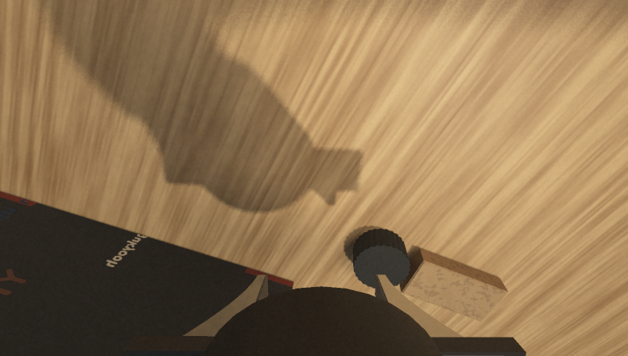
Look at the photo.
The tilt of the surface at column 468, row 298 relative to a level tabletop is 0 deg.
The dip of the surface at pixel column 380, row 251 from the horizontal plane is 0 deg.
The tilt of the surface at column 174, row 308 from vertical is 0 deg.
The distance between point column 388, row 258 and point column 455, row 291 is 4.6 centimeters.
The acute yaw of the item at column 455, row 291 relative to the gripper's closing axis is 21 deg.
